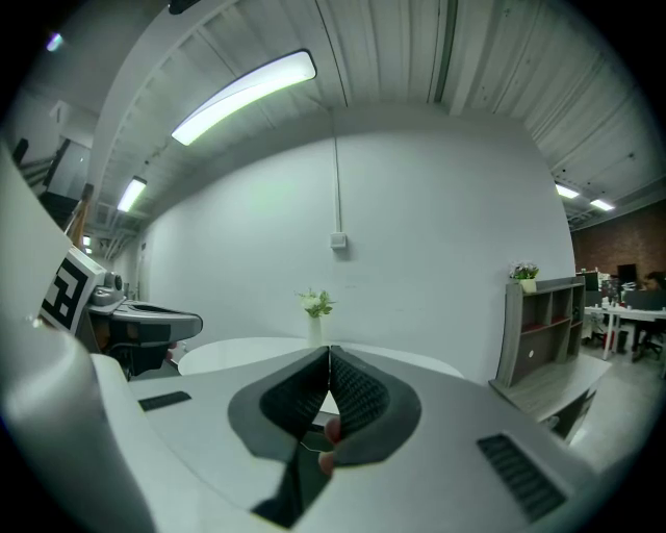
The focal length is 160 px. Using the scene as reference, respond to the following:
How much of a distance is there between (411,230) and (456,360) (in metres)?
0.786

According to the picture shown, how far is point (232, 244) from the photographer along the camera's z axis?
1.113 metres

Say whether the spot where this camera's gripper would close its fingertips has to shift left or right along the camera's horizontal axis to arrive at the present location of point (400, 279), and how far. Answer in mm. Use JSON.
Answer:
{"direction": "right", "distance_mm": 373}

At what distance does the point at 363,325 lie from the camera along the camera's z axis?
0.828 meters

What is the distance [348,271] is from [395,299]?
303mm

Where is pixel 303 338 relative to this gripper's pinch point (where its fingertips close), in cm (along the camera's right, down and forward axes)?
(-16.7, 38.3, 80.2)

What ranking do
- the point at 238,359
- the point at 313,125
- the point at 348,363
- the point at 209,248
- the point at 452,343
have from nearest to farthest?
the point at 348,363
the point at 238,359
the point at 452,343
the point at 313,125
the point at 209,248

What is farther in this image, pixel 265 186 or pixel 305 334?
pixel 265 186

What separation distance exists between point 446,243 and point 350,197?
2.033ft

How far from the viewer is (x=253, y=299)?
1.021 metres

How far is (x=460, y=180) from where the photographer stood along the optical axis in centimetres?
73.9

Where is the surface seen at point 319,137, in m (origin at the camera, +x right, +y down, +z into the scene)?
(-0.090, -0.997, 1.004)

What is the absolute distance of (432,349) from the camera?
0.717 meters

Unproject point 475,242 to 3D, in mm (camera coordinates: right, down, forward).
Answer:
(811, -146, 703)

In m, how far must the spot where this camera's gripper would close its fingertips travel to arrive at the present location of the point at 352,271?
0.774

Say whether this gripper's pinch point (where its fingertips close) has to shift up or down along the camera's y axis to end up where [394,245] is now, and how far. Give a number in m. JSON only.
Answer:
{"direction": "up", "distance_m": 0.177}

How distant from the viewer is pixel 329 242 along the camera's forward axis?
0.917m

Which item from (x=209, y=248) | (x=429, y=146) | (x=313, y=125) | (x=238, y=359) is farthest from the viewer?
(x=209, y=248)

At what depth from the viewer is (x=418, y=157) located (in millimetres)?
814

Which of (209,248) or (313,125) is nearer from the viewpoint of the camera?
(313,125)

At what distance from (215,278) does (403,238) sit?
1416 millimetres

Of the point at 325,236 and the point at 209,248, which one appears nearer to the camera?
the point at 325,236

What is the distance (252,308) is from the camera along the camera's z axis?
1018mm

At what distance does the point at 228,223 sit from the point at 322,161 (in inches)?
35.04

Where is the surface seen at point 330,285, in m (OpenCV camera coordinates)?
(-0.008, 0.103, 0.894)

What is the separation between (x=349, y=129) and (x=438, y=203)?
2.771ft

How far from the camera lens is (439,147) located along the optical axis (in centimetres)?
78.0
